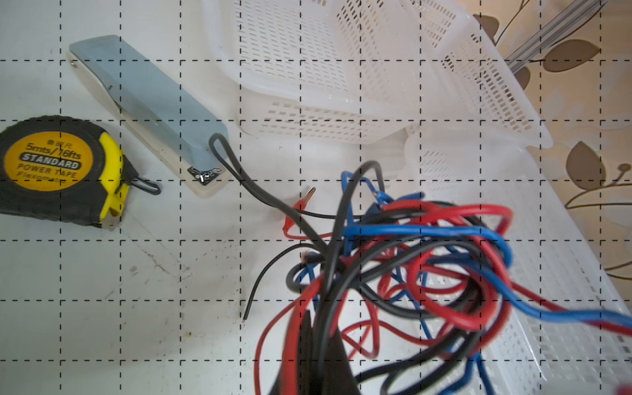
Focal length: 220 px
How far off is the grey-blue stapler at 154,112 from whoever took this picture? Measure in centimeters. 16.2 cm
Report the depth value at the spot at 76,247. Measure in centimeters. 16.2 cm
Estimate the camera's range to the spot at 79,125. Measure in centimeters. 16.0 cm
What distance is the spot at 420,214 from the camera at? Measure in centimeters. 7.8 cm
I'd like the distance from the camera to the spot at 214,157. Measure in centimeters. 17.6 cm
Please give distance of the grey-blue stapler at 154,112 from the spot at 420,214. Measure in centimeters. 18.7 cm
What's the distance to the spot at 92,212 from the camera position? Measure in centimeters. 14.9 cm
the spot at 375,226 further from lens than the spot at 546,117 No
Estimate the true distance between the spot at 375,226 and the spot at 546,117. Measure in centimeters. 81.8 cm
